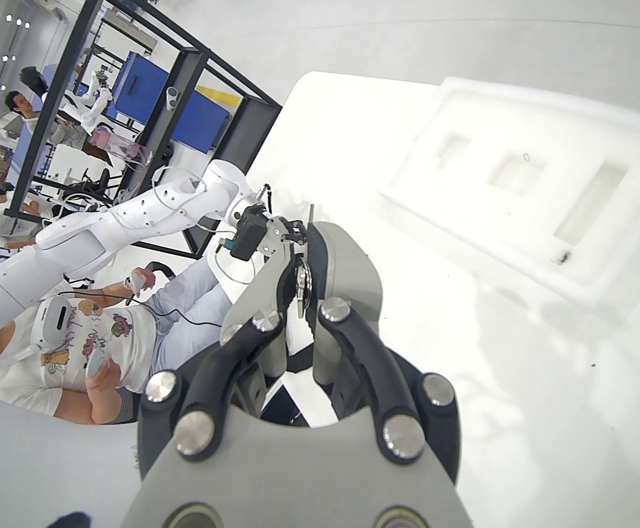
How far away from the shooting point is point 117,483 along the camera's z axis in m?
0.379

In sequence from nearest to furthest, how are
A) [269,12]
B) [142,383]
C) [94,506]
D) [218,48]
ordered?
[94,506]
[142,383]
[269,12]
[218,48]

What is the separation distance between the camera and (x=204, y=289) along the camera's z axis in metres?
0.948

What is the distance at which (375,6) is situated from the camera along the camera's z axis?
129.1 centimetres

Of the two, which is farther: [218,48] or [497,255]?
[218,48]

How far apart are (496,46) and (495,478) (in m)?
1.283

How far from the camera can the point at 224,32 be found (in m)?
2.337

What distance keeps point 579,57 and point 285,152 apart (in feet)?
3.229

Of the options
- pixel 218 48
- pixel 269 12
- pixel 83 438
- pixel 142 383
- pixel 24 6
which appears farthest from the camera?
pixel 24 6

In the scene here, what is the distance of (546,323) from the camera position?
31.5cm

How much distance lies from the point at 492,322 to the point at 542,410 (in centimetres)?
10.4

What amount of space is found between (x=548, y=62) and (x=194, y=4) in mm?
4224

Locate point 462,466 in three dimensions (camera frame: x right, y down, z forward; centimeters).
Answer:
(17.1, 24.4, 34.3)

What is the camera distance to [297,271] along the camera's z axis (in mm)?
115

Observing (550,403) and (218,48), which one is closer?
(550,403)

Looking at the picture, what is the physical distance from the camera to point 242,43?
6.820ft

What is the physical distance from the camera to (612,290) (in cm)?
28.2

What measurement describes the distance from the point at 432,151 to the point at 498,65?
2.878ft

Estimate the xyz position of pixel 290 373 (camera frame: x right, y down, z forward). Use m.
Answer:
(-0.057, 0.204, 0.537)

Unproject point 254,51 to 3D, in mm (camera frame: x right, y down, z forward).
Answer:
(-503, -1617, 1936)

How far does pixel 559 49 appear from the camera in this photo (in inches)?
31.61

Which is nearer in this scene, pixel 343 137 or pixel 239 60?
pixel 343 137

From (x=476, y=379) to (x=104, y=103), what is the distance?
10.237 ft
